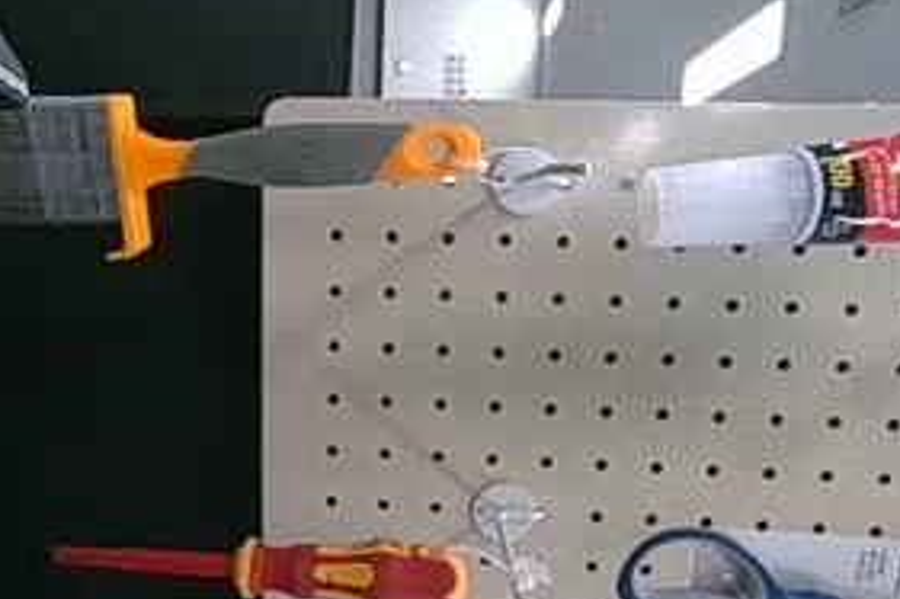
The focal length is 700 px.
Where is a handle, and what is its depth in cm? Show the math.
Pixel: (392, 578)
Edge pixels: (235, 576), (466, 576)
Size in pixels = 466 - 235 = 231 px
Real size ≈ 9.8 cm
Depth = focal length * real size / size in pixels = 700 * 9.8 / 231 = 29.7 cm
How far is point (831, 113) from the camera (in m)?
0.331
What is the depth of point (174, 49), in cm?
40.0
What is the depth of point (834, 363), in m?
0.352
